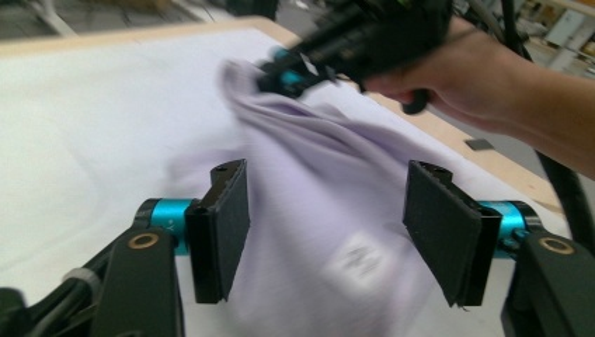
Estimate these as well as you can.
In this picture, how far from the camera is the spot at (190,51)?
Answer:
The camera is 15.5in from the spot at (190,51).
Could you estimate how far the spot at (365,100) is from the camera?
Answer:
Looks like 16.3in.
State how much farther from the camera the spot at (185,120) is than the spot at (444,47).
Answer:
Something like 3.6in.
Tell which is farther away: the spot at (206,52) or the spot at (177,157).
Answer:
It would be the spot at (206,52).
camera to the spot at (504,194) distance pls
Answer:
Approximately 13.1in.
